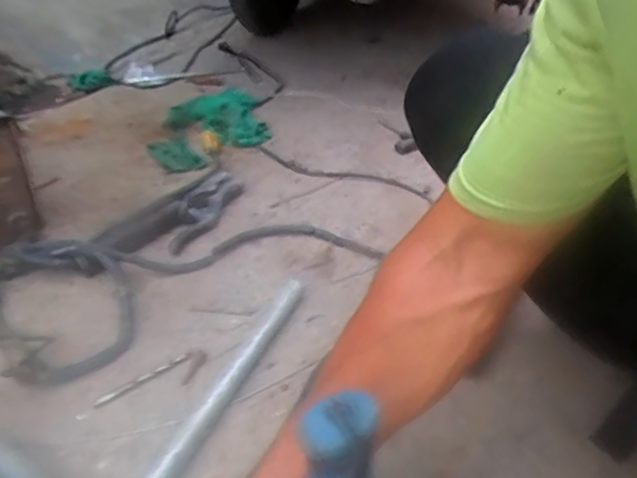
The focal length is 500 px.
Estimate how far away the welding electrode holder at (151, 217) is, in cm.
76.6
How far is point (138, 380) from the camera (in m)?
0.571
